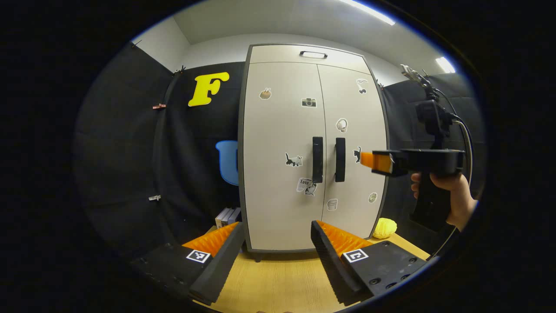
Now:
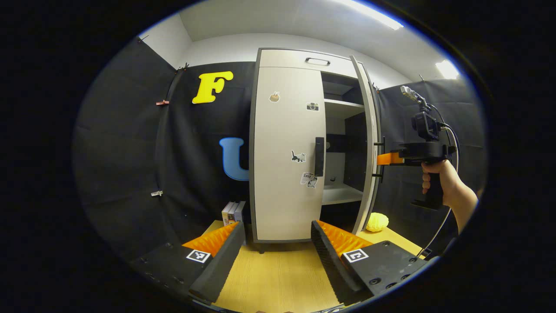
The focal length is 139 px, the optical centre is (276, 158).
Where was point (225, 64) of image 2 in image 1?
[221, 65]
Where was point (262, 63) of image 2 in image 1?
[252, 59]
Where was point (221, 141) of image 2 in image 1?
[218, 145]
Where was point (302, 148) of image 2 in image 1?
[298, 149]
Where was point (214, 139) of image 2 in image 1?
[210, 143]
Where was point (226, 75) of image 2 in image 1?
[222, 76]
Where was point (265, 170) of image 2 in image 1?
[256, 175]
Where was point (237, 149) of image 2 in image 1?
[234, 153]
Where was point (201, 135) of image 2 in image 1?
[197, 138]
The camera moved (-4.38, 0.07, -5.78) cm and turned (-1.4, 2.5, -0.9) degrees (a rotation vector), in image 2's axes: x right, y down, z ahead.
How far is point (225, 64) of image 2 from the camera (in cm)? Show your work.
Same point in image 1: (221, 65)
Lens distortion: too large to triangulate
Depth by eye: about 82.0 cm
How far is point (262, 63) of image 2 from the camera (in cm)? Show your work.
Same point in image 1: (252, 59)
Lens distortion: too large to triangulate
Depth by eye: about 46.2 cm
